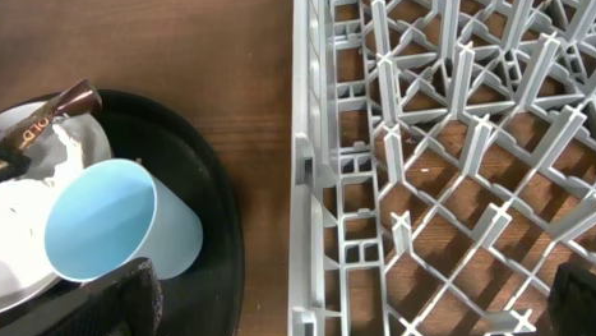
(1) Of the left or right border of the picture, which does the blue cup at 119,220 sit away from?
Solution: Right.
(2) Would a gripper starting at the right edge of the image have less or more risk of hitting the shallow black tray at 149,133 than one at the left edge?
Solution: Less.
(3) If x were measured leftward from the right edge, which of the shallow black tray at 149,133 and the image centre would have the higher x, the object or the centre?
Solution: The object.
